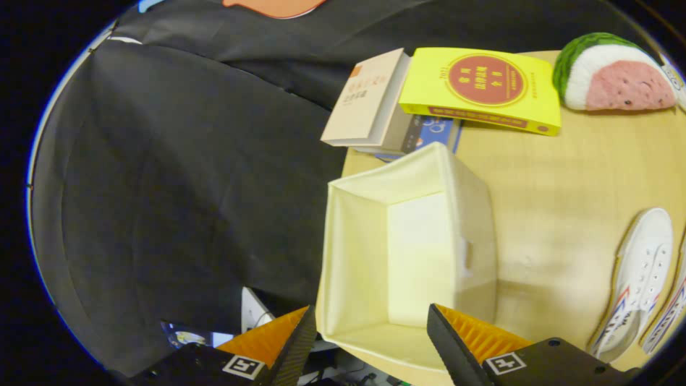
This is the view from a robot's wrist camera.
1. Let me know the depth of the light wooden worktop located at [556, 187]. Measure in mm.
224
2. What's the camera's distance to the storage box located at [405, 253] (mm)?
379
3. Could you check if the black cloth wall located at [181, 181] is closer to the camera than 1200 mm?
yes
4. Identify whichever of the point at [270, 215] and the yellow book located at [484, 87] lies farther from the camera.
point at [270, 215]
